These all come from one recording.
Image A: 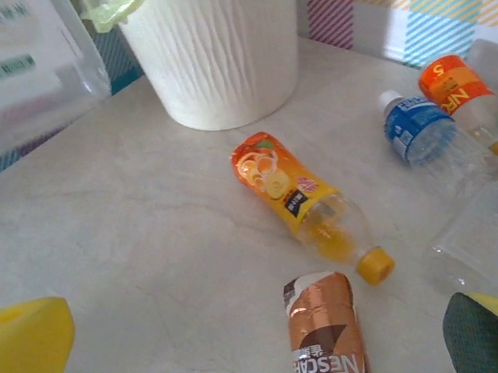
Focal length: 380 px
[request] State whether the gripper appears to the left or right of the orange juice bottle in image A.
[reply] left
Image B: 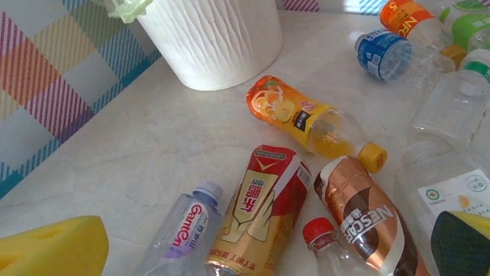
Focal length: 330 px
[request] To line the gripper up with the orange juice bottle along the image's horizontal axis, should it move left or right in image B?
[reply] right
